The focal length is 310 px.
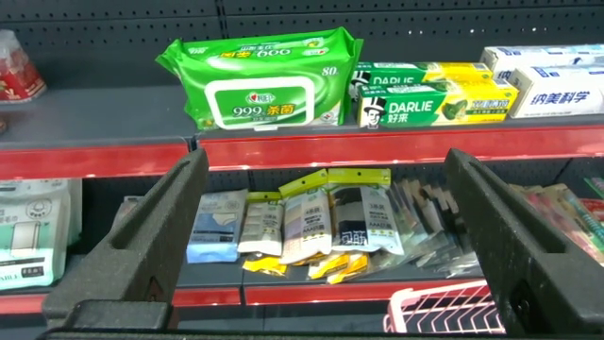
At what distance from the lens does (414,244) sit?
778 mm

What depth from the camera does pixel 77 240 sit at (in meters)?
0.771

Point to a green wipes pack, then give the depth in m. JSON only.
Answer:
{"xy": [260, 77], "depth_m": 0.321}

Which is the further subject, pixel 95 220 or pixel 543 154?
pixel 95 220

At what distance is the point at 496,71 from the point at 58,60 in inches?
28.88

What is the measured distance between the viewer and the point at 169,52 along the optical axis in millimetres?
338

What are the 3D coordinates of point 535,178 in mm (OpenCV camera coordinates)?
(682, 30, 891)

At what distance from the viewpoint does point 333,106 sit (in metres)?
0.367

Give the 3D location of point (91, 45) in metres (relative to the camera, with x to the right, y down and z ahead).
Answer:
(-0.399, -0.234, 0.584)

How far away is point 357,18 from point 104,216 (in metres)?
0.794

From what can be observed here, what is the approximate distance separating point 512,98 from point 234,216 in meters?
0.615

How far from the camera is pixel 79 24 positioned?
0.565 meters

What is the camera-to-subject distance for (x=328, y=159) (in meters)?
0.404

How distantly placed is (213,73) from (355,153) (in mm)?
199

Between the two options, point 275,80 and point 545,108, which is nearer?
point 275,80

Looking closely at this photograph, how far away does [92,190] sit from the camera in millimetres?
860

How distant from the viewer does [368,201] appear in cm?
76.6

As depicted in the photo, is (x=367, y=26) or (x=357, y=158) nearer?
(x=357, y=158)
